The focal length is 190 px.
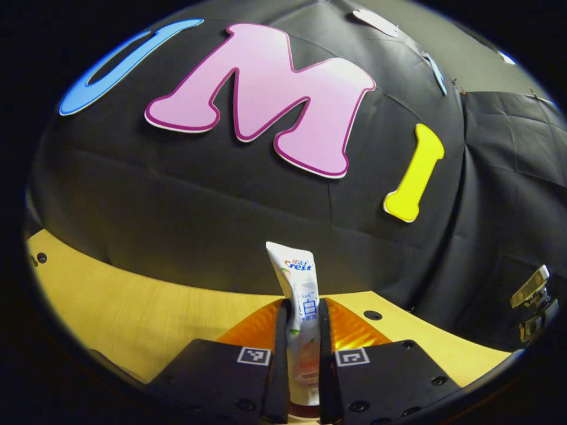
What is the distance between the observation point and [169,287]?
0.30m

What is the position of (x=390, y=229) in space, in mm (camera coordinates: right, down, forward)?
(262, 47, 412)

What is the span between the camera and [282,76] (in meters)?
0.24

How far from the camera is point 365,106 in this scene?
302 millimetres

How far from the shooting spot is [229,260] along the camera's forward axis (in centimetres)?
32.1

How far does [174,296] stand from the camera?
27.8 cm

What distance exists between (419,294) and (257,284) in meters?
0.63

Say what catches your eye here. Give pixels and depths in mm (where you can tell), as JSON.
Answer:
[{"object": "white toothpaste tube", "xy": [297, 277], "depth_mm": 131}, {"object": "table", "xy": [123, 307]}]

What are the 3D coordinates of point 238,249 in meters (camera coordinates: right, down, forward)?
(-0.079, 0.072, 0.320)

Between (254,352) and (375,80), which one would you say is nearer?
(254,352)

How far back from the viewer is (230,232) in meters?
0.30

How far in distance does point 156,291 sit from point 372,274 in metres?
0.52

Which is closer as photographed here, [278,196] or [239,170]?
[239,170]

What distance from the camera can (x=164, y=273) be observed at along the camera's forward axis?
0.962ft

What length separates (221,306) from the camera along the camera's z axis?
0.30m

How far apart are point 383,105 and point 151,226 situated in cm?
53.1

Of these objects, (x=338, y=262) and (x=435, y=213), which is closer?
(x=338, y=262)

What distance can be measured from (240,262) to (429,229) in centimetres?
56.7
